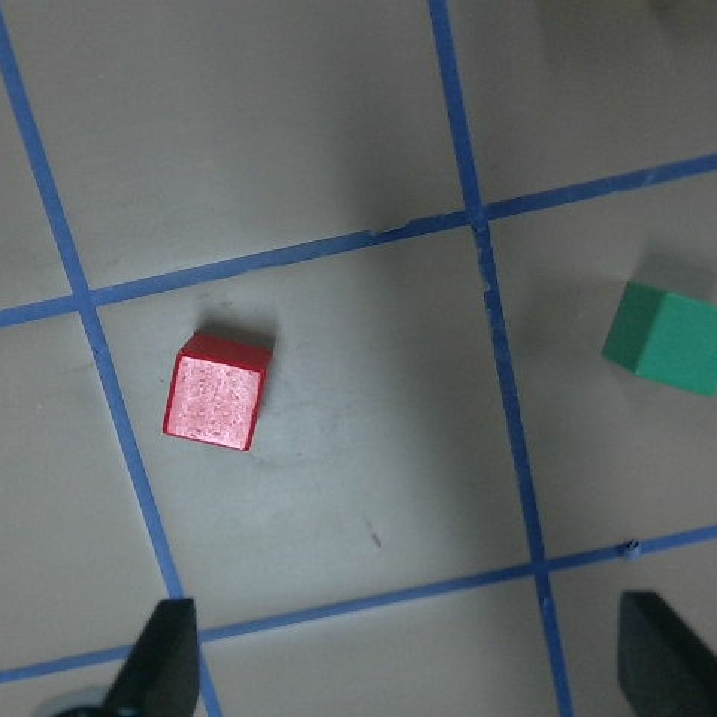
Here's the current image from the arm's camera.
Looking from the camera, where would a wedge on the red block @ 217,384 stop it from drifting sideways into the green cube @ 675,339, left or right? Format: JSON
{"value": "right"}

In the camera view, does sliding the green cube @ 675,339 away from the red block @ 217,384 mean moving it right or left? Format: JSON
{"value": "right"}

